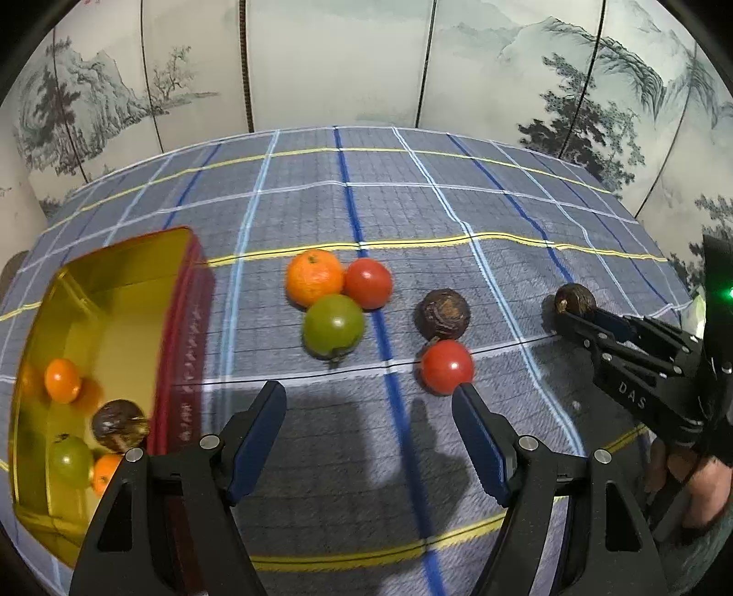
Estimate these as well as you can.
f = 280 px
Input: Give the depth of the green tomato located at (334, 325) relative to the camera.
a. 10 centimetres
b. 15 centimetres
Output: b
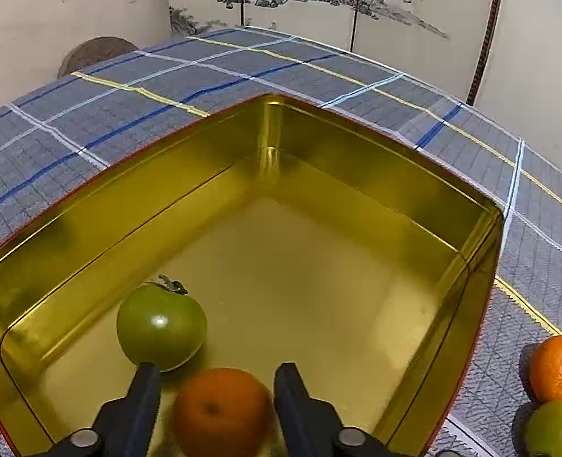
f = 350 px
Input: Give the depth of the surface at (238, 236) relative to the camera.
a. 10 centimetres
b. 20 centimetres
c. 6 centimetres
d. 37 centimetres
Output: b
